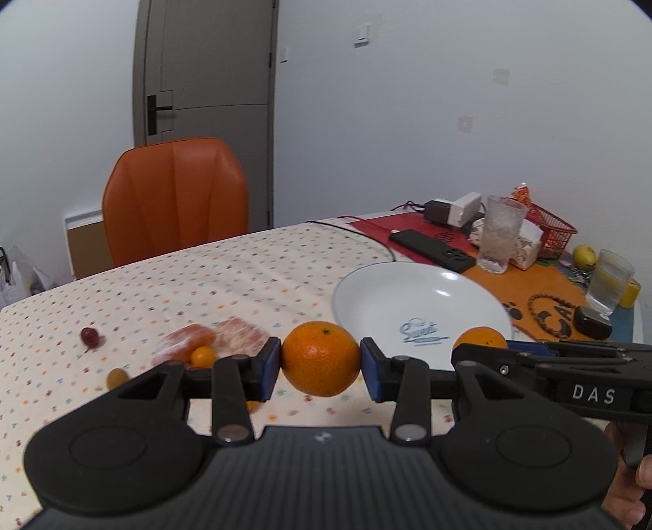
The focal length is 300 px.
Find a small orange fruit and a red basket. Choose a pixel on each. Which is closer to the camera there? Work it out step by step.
Small orange fruit: at (320, 354), depth ≈ 13.0 cm
Red basket: at (558, 230), depth ≈ 50.1 cm
Compare the depths: 13.0 < 50.1
Closer to the camera: small orange fruit
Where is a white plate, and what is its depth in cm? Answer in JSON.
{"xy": [415, 310], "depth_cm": 36.5}
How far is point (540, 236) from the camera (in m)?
0.499
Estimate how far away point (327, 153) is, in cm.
142.6
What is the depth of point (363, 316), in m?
0.344
